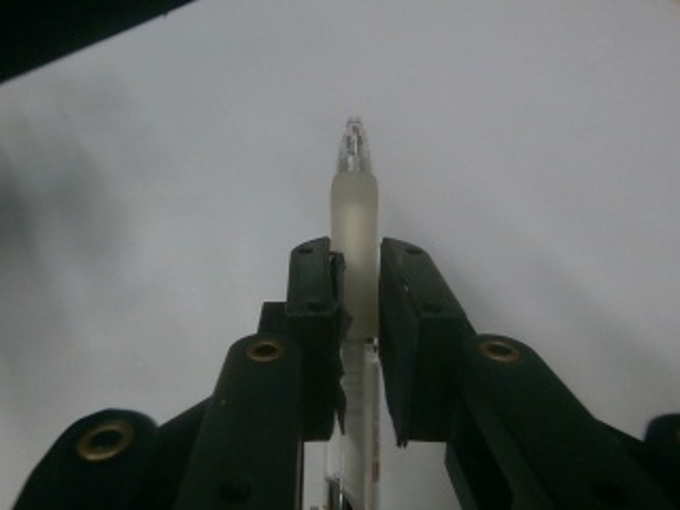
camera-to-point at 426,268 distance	9 centimetres.
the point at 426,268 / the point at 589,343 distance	13 centimetres.
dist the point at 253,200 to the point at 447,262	10 centimetres.
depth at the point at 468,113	25 centimetres.
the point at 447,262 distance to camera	21 centimetres.
